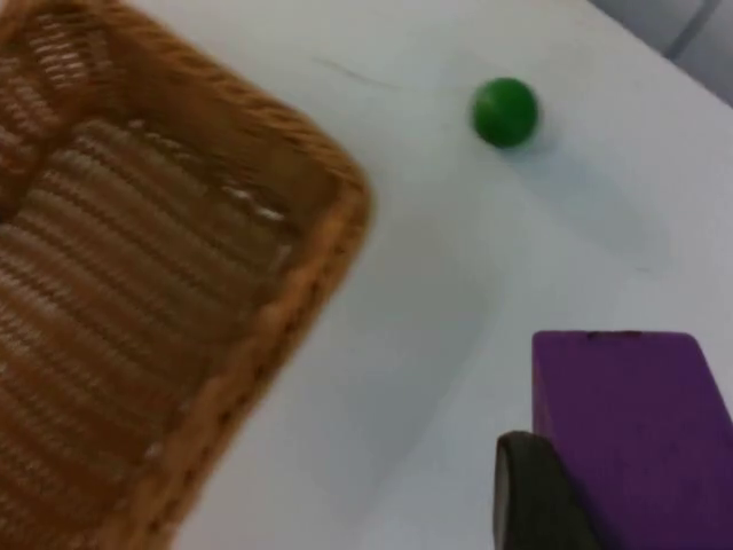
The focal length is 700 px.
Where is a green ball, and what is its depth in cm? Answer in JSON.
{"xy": [504, 111], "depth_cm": 44.3}
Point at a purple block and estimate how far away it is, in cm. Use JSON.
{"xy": [630, 435], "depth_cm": 10.9}
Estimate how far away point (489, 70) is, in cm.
48.1
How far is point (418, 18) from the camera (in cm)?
48.7
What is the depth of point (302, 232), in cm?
43.8
